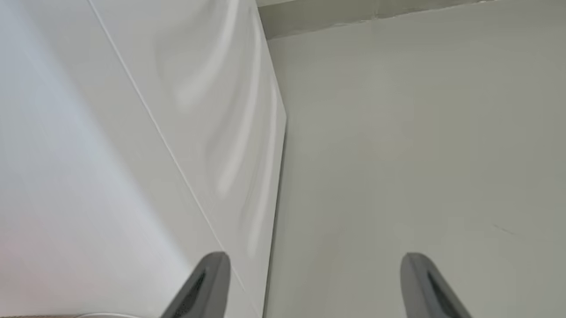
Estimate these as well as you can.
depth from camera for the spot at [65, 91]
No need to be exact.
approx. 23 centimeters

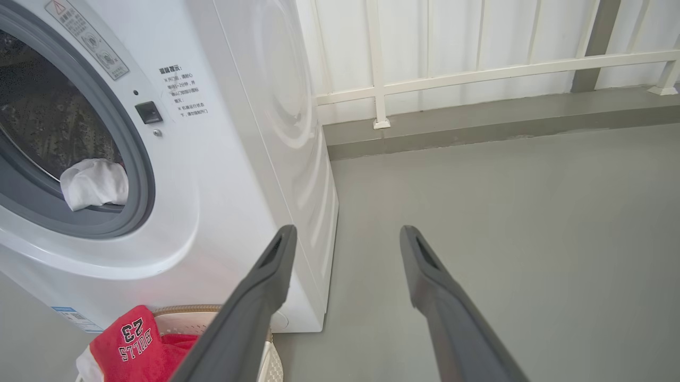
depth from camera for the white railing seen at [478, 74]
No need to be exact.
approx. 105 centimeters

